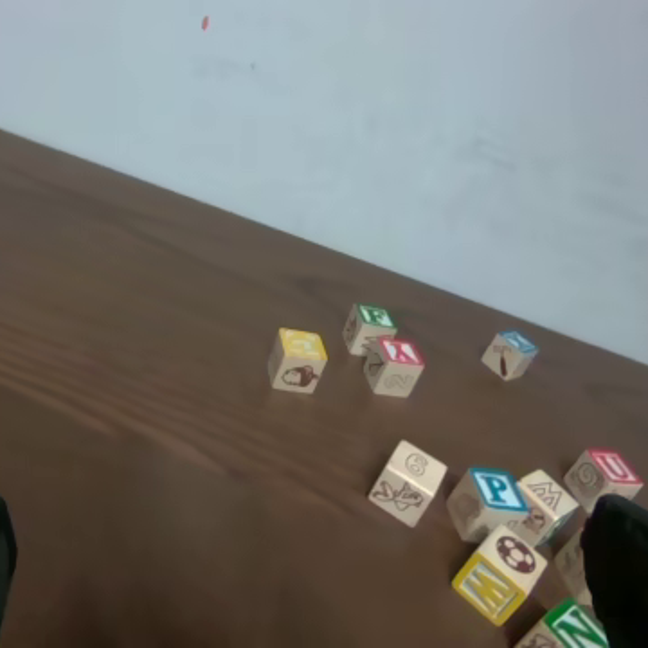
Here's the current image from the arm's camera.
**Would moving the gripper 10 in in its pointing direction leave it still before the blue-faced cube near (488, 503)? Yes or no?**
No.

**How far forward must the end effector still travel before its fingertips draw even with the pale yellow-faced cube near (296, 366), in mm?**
264 mm along the approach axis.

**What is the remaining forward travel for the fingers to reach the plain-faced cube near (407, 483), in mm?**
About 175 mm, forward only.

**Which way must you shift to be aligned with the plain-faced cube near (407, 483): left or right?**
My answer: right.

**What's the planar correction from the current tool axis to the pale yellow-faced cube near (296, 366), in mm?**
It's 1 mm right and 122 mm down.

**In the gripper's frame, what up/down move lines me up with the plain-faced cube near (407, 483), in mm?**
Move the gripper 143 mm down.

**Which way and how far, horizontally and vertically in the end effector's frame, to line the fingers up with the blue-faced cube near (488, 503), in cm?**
It's 10.7 cm right and 15.7 cm down.

